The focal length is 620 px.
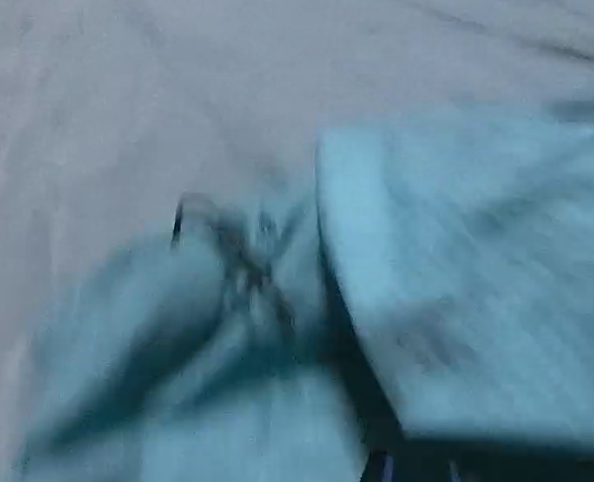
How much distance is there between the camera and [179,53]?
1.784 feet

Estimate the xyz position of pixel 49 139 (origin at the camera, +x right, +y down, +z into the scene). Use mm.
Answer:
(-198, -84, 456)

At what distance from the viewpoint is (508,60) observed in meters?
0.479

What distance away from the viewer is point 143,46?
22.51 inches

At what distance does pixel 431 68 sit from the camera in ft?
1.560

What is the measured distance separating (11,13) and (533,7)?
0.657 meters

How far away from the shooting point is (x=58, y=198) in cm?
38.8

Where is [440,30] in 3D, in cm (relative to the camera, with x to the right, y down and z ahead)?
(12.4, -19.5, 52.7)

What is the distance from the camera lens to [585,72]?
46.2 cm

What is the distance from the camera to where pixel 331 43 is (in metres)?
0.520

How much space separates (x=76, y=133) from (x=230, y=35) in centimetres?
18.2

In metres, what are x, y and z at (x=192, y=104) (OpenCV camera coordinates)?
(-0.081, -0.104, 0.455)

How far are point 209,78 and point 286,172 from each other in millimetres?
160

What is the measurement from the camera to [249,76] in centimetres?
48.1

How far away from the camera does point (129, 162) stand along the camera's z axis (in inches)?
15.97

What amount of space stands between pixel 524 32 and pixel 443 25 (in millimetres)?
75
